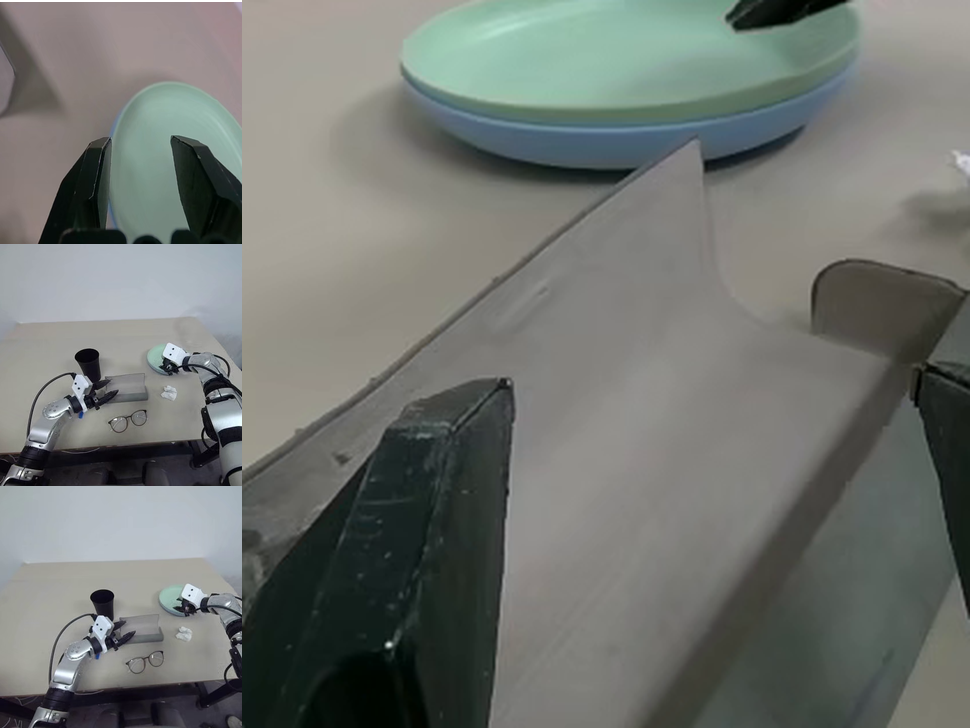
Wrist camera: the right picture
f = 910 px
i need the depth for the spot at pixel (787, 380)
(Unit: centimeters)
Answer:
22.5 centimeters.
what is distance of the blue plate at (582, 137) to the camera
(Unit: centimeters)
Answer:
30.2 centimeters.
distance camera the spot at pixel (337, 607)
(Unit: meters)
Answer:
0.064 meters.
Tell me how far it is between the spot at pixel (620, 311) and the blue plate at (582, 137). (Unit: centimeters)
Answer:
11.7 centimeters.
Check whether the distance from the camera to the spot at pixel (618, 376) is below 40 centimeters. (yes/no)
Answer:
Yes.
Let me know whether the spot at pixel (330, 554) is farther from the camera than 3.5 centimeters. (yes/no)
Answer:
Yes.
